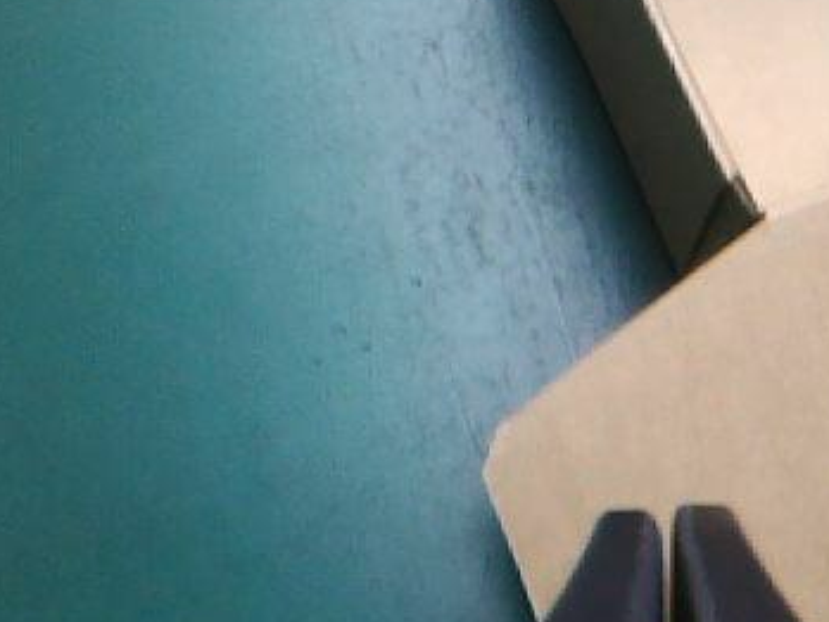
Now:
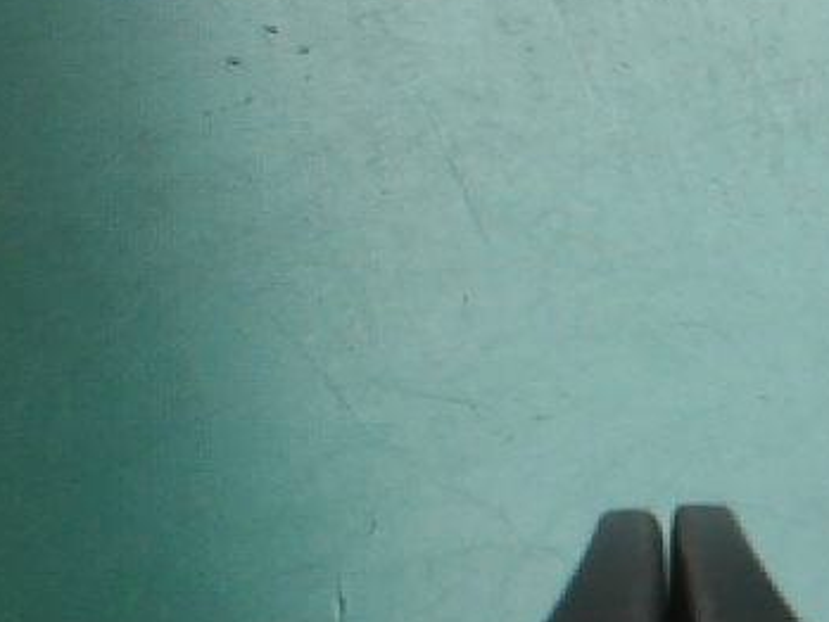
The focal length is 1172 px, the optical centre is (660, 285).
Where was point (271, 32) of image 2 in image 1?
[341, 331]
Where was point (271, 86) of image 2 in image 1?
[345, 383]
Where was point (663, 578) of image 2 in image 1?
on the gripper
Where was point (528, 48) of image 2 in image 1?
[532, 333]
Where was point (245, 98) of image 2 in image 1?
[327, 395]
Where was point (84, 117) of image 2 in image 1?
[215, 421]
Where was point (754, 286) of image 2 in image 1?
hidden
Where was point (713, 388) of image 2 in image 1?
out of view
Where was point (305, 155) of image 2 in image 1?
[371, 443]
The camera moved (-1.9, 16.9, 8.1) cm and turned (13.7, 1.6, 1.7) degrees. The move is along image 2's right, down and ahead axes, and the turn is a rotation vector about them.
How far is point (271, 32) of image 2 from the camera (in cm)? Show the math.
Match in image 1: (341, 331)
Lens distortion: small
Corrected for the turn = (341, 331) rotated by (-13.7, -1.6, -1.7) degrees = (298, 632)
Shift in y = 632 - 32 = 600 px
Pixels from centre = 632 - 285 = 347 px
Depth = (focal length * move down - pixels from centre * move ahead) / shift = (1172 * 16.9 - 347 * 8.1) / 600 = (19806.8 - 2810.7) / 600 = 16996.1 / 600 = 28.3 cm
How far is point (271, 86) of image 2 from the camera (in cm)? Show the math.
Match in image 1: (345, 383)
Lens distortion: small
Corrected for the turn = (345, 383) rotated by (-13.7, -1.6, -1.7) degrees = (300, 689)
Shift in y = 689 - 86 = 603 px
Pixels from centre = 689 - 285 = 404 px
Depth = (focal length * move down - pixels from centre * move ahead) / shift = (1172 * 16.9 - 404 * 8.1) / 603 = (19806.8 - 3272.4) / 603 = 16534.4 / 603 = 27.4 cm
